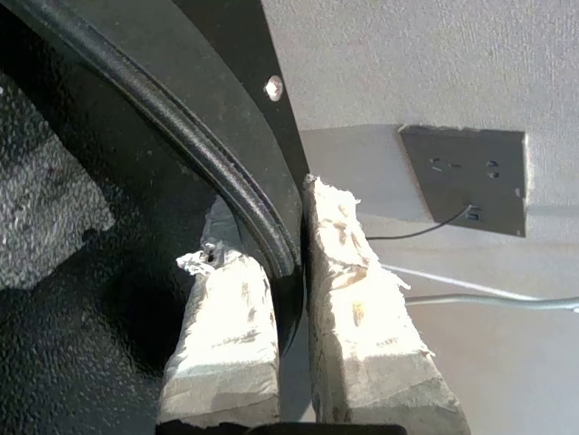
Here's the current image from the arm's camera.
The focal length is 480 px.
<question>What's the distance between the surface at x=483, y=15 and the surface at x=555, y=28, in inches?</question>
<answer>Around 1.6 inches, point to point.</answer>
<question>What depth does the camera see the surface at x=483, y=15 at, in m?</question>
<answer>Its depth is about 0.286 meters.</answer>
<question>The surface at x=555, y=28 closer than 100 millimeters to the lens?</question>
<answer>No</answer>
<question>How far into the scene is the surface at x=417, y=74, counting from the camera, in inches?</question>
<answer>Somewhere near 13.6 inches.</answer>
